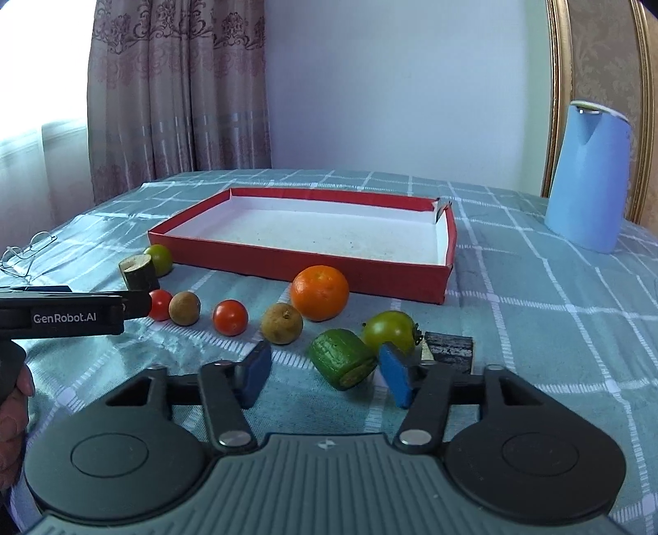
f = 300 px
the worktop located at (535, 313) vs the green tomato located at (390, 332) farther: the worktop
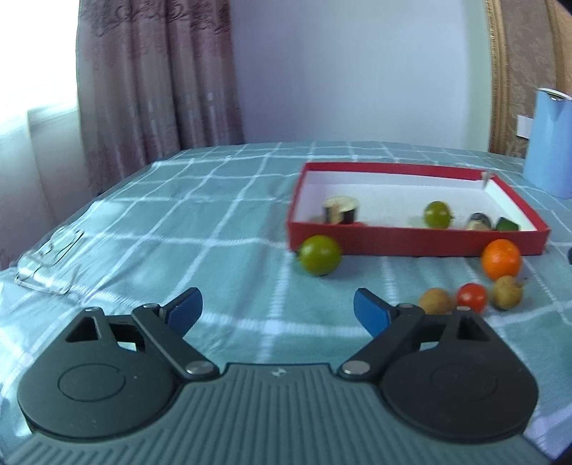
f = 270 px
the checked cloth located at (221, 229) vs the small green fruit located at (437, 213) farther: the checked cloth
